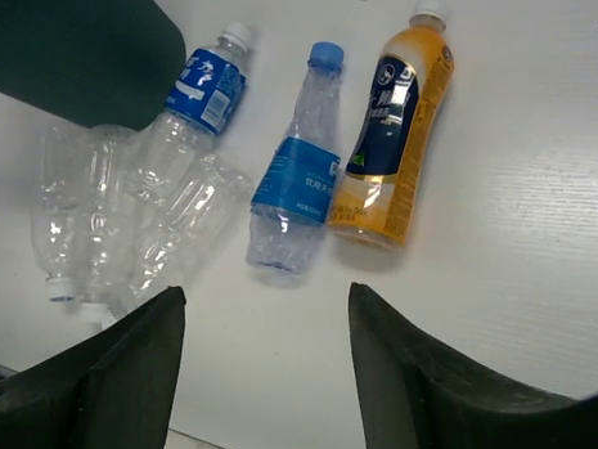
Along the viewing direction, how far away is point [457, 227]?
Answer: 42.0 cm.
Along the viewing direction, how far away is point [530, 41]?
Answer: 43.2 cm.
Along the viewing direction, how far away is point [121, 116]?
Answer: 56.1 cm.
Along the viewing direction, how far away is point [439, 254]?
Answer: 42.1 cm.
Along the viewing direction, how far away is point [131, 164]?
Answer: 55.8 cm.
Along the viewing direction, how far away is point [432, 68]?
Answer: 40.5 cm.
